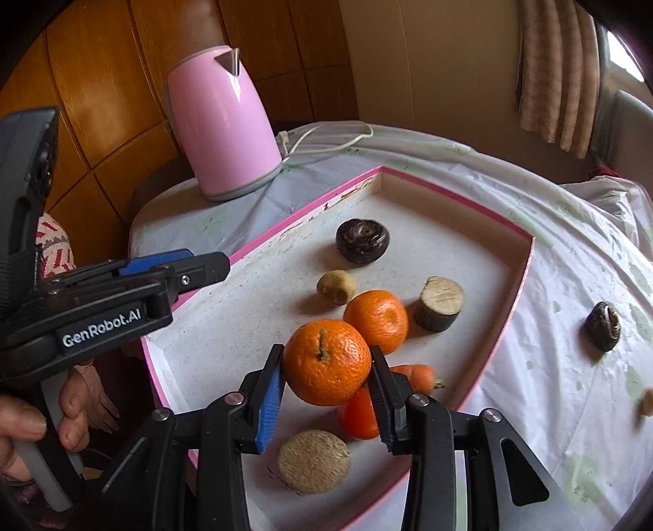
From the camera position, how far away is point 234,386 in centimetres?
15.4

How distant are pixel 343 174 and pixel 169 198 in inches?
14.09

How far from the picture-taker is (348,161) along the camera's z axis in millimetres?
351

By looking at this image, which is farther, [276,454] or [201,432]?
[276,454]

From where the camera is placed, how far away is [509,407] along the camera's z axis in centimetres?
11.6

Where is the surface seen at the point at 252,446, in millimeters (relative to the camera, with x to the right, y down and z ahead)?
(-22, 49, 63)

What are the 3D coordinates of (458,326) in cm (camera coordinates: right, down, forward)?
(9.6, 2.9, 16.0)

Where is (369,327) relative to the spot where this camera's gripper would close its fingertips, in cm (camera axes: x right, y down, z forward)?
(2.4, -1.3, 0.5)

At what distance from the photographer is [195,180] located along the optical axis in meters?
0.461

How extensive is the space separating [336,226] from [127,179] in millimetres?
1000

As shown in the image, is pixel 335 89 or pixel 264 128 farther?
pixel 335 89

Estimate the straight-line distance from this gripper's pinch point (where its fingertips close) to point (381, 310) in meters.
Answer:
0.039

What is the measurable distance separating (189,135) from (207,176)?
0.238 feet

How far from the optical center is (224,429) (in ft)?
0.204

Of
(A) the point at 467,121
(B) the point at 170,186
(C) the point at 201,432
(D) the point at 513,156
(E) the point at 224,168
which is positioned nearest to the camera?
(C) the point at 201,432

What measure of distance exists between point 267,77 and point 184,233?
44.52 inches

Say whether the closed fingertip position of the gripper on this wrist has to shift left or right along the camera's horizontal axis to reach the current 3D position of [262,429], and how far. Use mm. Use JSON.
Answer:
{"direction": "left", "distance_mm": 21}

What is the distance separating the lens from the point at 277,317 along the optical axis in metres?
0.186

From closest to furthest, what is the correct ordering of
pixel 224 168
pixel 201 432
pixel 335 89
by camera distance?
pixel 201 432, pixel 224 168, pixel 335 89

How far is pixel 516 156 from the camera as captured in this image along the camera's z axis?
792 millimetres

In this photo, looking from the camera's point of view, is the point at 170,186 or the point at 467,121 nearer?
the point at 170,186

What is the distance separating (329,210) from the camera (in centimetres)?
24.5

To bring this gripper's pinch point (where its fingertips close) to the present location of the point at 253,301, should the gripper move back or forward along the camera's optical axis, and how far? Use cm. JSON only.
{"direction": "forward", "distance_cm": 7.0}

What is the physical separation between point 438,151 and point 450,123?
3.386 ft

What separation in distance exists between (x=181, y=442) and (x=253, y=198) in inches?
12.97

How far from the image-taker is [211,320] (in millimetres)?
193

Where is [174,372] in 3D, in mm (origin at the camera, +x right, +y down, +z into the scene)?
(-119, 69, 165)
